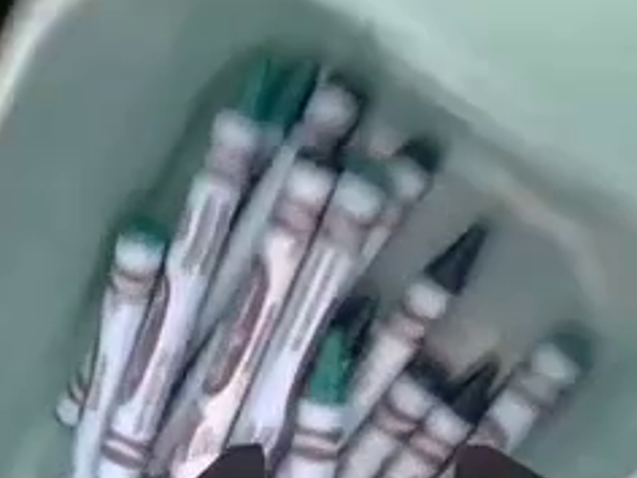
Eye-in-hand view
distance from camera to the spot at pixel (168, 398) (millimetres):
184
distance between the spot at pixel (614, 171) and the spot at pixel (595, 201) (millimetres):
6
camera range to the spot at pixel (595, 201) (millimetres):
169
the spot at pixel (624, 344) → the spot at pixel (425, 198) length (millimetres):
48
the spot at pixel (222, 414) distance from viewpoint (millimetres):
179
Distance (the spot at pixel (222, 414), the spot at pixel (317, 25)) (millimetres):
81
